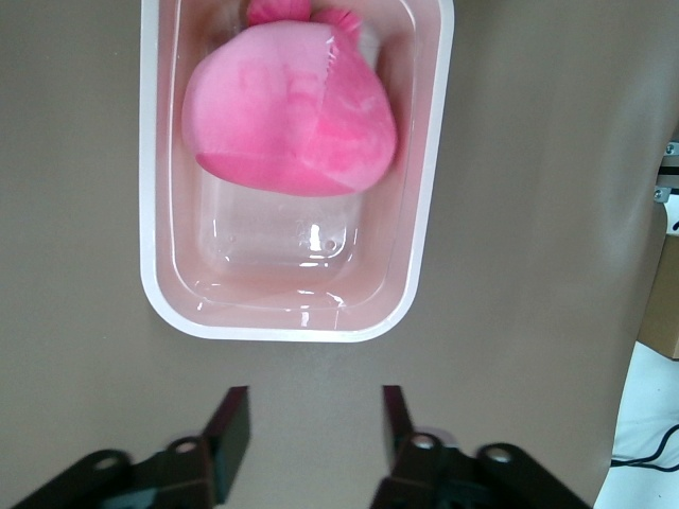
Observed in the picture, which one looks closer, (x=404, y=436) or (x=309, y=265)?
(x=404, y=436)

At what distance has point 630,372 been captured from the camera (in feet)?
2.02

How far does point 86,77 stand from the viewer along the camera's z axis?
0.41 meters

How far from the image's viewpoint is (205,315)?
354mm

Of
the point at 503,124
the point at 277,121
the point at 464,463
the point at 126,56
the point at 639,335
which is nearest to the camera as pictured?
the point at 464,463

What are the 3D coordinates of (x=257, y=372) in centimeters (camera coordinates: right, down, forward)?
(-10.6, 14.6, 51.2)

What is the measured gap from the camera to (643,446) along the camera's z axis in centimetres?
65.2

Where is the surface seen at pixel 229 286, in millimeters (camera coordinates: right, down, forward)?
(-117, 32, 427)

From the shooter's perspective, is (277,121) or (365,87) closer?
(277,121)

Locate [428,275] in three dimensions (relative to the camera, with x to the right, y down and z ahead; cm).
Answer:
(10.9, 2.4, 52.1)

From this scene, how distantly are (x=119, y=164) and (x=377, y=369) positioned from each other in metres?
0.39

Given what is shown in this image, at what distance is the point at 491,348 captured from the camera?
561mm

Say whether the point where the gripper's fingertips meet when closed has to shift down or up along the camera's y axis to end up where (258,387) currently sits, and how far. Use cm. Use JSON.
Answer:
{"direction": "down", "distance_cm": 10.6}

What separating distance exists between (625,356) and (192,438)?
678 millimetres

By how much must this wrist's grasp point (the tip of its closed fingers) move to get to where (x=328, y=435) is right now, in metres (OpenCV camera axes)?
(-0.008, 0.181, 0.385)

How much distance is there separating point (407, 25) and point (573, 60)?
240 mm

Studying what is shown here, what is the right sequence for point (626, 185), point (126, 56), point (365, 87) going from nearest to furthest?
point (365, 87)
point (126, 56)
point (626, 185)

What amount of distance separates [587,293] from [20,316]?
70.7 cm

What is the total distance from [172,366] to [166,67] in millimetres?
337

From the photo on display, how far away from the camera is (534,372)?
58.2 cm

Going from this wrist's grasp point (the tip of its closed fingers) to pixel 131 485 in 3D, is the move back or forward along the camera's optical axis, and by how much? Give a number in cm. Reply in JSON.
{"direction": "back", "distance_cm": 5.9}

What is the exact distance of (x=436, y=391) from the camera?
0.56 meters

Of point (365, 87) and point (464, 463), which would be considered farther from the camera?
point (365, 87)

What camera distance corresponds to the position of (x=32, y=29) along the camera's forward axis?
39.5cm

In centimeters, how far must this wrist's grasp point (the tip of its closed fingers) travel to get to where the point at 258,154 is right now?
23.2

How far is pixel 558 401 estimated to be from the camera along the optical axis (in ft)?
1.97

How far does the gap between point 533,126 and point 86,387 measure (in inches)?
24.48
